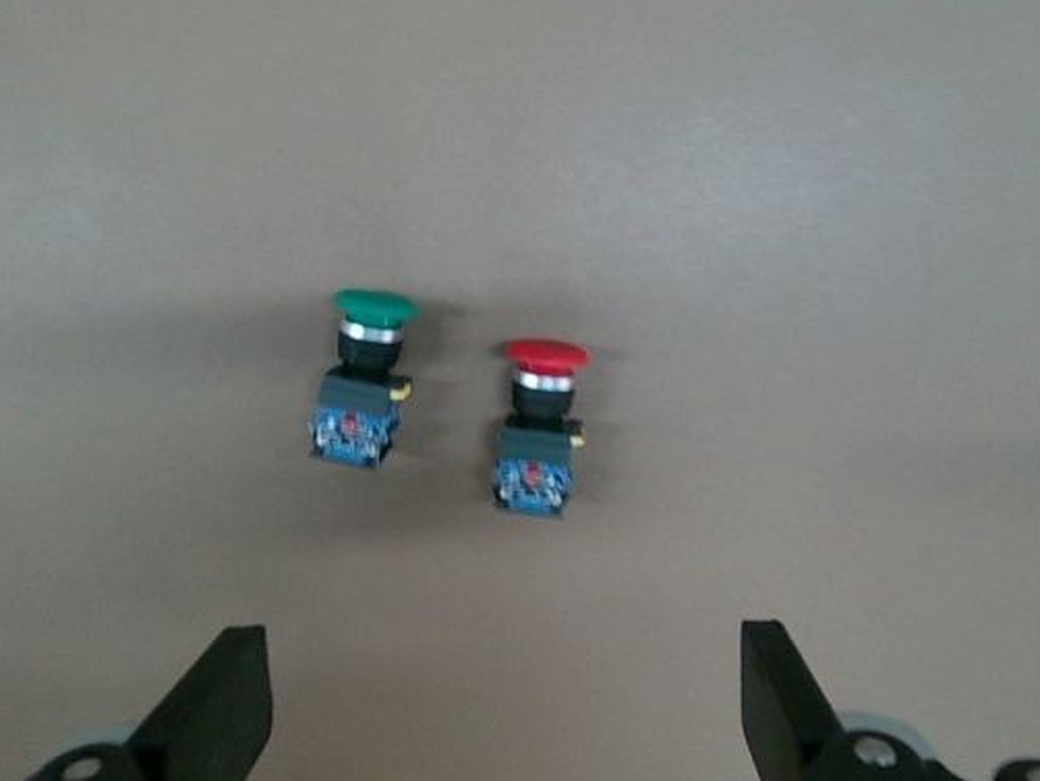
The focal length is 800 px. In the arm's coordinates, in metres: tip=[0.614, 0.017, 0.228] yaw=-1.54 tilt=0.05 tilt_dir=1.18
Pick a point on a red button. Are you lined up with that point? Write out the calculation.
Red button: at (539, 425)
Going straight down, the gripper lands at: (551, 433)
Offset right in the image ≈ -0.006 m
Offset up in the image ≈ 0.002 m
Image right, in the arm's axes = (cos(yaw), sin(yaw)) = (cos(-1.54), sin(-1.54)) = (0.031, -1.000)
Image up, in the arm's axes = (-sin(yaw), cos(yaw)) = (1.000, 0.031)
Move = offset right · image right + offset up · image up = -0.006 · (0.031, -1.000) + 0.002 · (1.000, 0.031) = (0.002, 0.006) m
Goal = tip + move = (0.614, 0.017) + (0.002, 0.006) = (0.616, 0.023) m
Length of the move = √(0.002² + 0.006²) = 0.006 m
Lined up (within 0.02 m)? 0.006 < 0.02, so yes
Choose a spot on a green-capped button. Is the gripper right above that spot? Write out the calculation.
Green-capped button: at (365, 382)
Going straight down, the gripper lands at: (551, 433)
Offset right in the image ≈ -0.085 m
Offset up in the image ≈ 0.025 m
Image right, in the arm's axes = (cos(yaw), sin(yaw)) = (cos(-1.54), sin(-1.54)) = (0.031, -1.000)
Image up, in the arm's axes = (-sin(yaw), cos(yaw)) = (1.000, 0.031)
Move = offset right · image right + offset up · image up = -0.085 · (0.031, -1.000) + 0.025 · (1.000, 0.031) = (0.022, 0.086) m
Goal = tip + move = (0.614, 0.017) + (0.022, 0.086) = (0.636, 0.103) m
Length of the move = √(0.022² + 0.086²) = 0.089 m
Lined up (within 0.02 m)? 0.089 ≥ 0.02, so no
